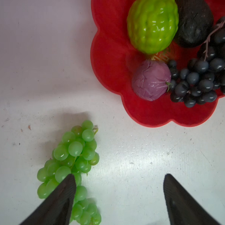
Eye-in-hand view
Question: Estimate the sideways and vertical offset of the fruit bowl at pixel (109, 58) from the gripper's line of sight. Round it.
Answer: 1 centimeter left, 7 centimeters up.

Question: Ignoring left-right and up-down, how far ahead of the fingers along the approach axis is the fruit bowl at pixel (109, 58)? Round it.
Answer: 15 centimeters.

